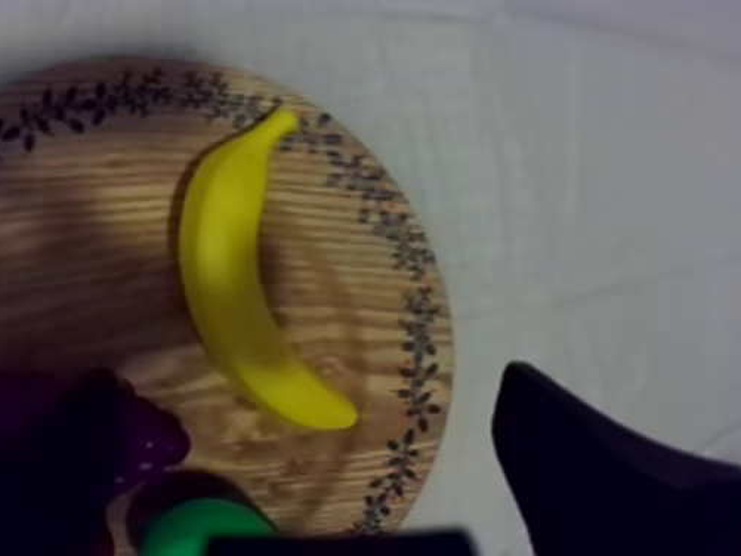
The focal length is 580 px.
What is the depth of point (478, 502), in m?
0.344
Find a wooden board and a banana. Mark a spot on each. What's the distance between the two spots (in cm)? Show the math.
Wooden board: at (15, 277), depth ≈ 25.1 cm
Banana: at (249, 349), depth ≈ 25.4 cm
Gap in the image plane ≈ 11.9 cm
Depth gap = 25.4 - 25.1 = 0.3 cm
Distance = sqrt(gap in the image plane^2 + depth gap^2) = sqrt(11.9^2 + 0.3^2) = 11.9 cm
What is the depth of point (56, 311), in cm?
26.0
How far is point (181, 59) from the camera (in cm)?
25.7
